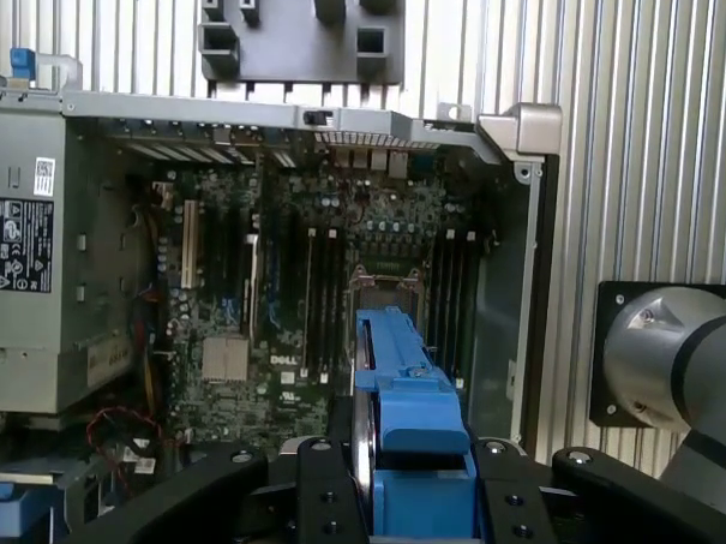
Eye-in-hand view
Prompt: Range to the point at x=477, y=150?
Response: The depth is 0.345 m.

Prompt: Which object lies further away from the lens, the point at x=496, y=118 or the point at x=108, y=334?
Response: Looks like the point at x=108, y=334.

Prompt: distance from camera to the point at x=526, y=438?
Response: Close to 0.347 m.

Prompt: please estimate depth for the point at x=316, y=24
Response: That's 0.483 m.

